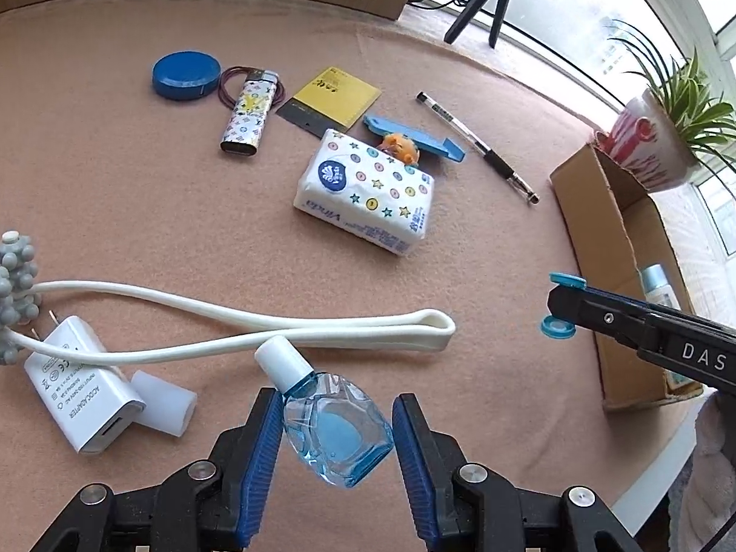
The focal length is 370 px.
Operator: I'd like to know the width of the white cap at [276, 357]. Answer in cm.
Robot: 1.8 centimeters
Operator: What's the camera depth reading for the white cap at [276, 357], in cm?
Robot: 12.2 centimeters
